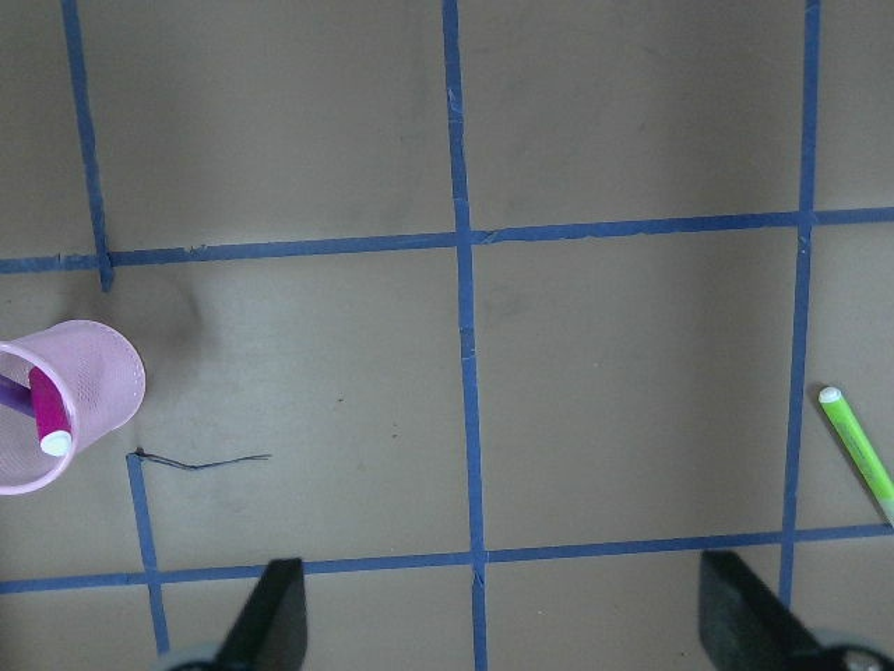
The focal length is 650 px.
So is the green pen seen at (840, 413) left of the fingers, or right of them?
Pretty sure it's right.

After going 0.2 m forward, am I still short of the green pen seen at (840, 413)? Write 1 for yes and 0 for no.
1

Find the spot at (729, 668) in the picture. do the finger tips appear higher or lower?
The finger tips are higher in the picture.

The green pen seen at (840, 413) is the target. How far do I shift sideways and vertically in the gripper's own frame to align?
Move the gripper 0.267 m to the right and 0.031 m down.

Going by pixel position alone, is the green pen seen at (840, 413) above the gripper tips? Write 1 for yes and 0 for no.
1.

